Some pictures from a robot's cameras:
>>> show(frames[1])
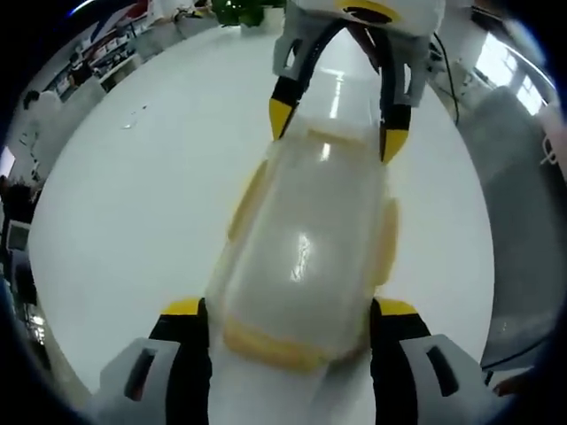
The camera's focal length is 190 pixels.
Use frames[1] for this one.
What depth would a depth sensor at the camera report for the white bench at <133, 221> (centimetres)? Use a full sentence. The estimated depth of the white bench at <133, 221> from the camera is 14.5 cm.
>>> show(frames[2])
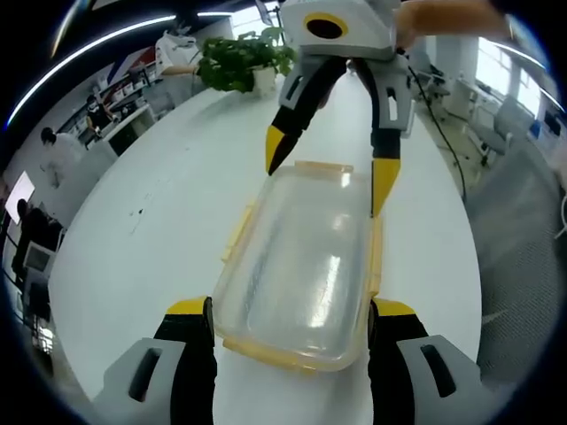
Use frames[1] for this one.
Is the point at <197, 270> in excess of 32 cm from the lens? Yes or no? No.
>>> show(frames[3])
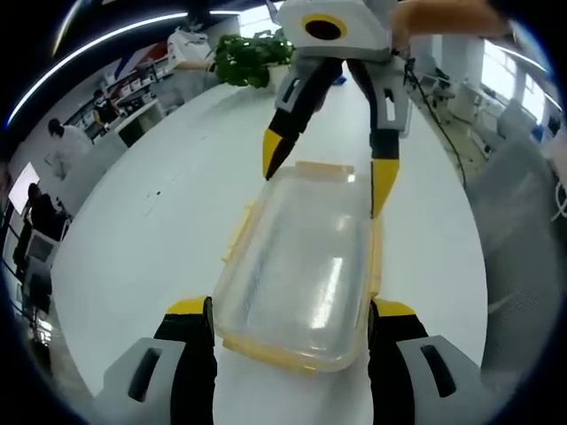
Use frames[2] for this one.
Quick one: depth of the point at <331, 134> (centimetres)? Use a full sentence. From the look of it, the point at <331, 134> is 36.0 cm from the camera.
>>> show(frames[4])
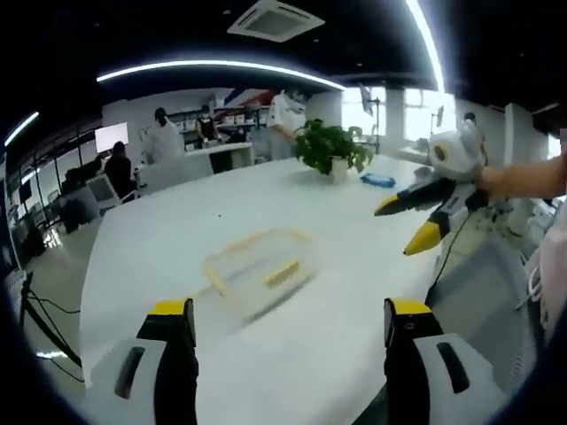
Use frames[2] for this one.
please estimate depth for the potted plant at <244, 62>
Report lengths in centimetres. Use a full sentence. The camera is separated from the potted plant at <244, 62> by 44.5 cm.
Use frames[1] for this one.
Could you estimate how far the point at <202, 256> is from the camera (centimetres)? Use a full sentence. The point at <202, 256> appears at a camera distance of 13.4 cm.
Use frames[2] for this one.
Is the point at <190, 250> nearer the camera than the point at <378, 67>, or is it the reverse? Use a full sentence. Of the point at <190, 250> and the point at <378, 67>, the one in front from the camera's view is the point at <378, 67>.
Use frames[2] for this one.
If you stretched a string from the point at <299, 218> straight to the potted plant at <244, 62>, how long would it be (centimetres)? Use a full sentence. The Euclidean distance from the point at <299, 218> to the potted plant at <244, 62> measures 56.1 cm.
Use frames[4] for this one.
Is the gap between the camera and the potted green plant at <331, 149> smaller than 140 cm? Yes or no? Yes.
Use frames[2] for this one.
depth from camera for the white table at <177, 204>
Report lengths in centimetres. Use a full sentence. The distance from the camera to the white table at <177, 204> is 29.6 cm.
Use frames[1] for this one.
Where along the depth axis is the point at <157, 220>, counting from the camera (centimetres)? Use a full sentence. The camera sees the point at <157, 220> at a depth of 14.6 cm.
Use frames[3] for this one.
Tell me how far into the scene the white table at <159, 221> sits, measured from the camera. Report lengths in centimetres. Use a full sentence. From the lens, the white table at <159, 221> is about 27.8 cm away.
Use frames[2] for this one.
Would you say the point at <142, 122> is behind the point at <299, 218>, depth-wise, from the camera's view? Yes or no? Yes.
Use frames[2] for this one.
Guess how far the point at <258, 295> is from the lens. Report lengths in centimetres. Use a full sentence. Looking through the camera, the point at <258, 295> is about 16.2 cm away.
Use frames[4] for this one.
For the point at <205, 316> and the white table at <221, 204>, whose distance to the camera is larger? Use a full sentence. Between the point at <205, 316> and the white table at <221, 204>, the object deeper in the scene is the white table at <221, 204>.
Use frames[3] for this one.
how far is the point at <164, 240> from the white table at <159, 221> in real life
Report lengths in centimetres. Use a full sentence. A string stretched from the white table at <159, 221> to the point at <164, 240> would measure 5.0 cm.
